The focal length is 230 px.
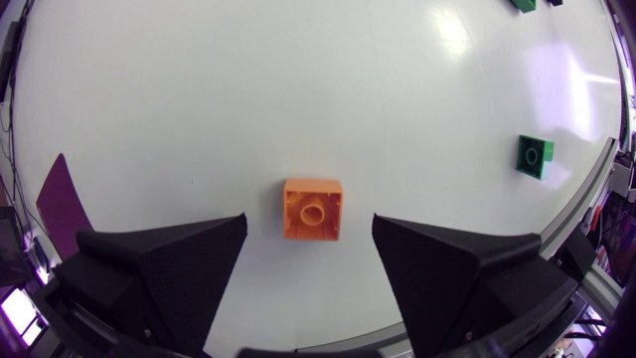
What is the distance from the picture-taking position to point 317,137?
0.134 m

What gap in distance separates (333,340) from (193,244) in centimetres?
20.8

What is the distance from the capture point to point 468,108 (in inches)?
4.96

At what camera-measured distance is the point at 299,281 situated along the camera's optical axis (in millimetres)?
159

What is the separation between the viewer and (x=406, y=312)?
0.223 ft

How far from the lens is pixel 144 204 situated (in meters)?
0.148

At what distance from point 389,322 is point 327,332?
62mm

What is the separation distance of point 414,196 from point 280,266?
0.359ft

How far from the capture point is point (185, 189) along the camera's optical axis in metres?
0.144

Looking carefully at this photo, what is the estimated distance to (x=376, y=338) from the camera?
0.559ft

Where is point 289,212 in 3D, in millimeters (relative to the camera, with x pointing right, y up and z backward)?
(-11, -28, -123)

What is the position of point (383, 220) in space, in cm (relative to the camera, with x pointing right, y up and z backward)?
(3.4, -2.7, -9.8)

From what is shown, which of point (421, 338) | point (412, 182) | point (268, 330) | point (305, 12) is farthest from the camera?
point (268, 330)

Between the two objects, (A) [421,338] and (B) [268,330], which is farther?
(B) [268,330]

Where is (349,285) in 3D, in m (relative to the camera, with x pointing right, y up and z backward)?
(0.033, -0.099, -0.160)

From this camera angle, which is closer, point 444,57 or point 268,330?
point 444,57

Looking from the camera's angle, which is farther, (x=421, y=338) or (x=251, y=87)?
(x=251, y=87)

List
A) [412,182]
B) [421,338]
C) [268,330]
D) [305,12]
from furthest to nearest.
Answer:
[268,330]
[412,182]
[305,12]
[421,338]

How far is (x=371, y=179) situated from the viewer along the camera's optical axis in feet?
0.455

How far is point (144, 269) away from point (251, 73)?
118 millimetres

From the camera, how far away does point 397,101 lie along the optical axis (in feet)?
0.417

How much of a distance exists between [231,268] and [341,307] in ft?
0.414

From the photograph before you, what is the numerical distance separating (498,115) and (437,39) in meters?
0.077
